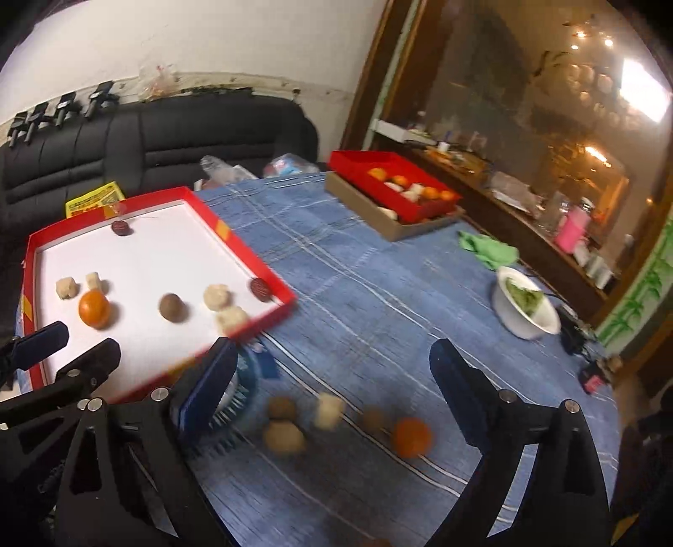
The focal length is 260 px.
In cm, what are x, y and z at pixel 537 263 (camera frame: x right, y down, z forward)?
(64.0, -3.5, 62.5)

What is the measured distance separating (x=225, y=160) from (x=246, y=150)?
0.112 metres

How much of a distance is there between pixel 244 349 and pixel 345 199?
363 mm

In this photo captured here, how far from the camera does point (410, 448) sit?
6.42 inches

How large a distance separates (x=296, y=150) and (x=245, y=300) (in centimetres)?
116.8

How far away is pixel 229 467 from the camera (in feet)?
0.448

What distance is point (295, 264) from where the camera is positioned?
0.325 m

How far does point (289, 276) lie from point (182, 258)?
132mm

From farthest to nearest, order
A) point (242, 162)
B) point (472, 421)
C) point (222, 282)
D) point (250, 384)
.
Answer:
point (242, 162) → point (222, 282) → point (250, 384) → point (472, 421)

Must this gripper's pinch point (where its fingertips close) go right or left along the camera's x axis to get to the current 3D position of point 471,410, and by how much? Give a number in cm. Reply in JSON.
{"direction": "right", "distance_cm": 4.5}

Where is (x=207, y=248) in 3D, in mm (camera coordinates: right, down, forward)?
(-155, -32, 292)

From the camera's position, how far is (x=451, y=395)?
8.2 centimetres

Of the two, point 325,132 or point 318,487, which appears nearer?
point 318,487

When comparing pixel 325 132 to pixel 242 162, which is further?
pixel 325 132

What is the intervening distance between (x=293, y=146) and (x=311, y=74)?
1.726 feet

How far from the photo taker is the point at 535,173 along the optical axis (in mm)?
713

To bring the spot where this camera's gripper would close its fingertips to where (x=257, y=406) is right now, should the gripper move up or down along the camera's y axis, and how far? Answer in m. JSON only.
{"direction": "down", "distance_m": 0.069}

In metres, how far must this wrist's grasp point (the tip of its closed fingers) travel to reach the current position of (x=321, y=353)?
0.116

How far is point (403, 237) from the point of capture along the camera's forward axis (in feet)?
1.484

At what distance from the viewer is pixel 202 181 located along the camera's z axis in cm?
84.8

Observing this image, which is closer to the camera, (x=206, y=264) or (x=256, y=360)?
(x=256, y=360)

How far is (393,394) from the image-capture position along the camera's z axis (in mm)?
221

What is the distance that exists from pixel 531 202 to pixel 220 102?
1421 mm

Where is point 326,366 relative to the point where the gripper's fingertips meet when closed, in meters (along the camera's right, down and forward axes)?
(-0.007, 0.048, 0.099)

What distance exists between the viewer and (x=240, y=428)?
0.163 metres

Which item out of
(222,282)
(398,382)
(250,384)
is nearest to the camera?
(250,384)

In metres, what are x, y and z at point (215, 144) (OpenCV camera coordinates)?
(-0.533, -0.584, 0.977)
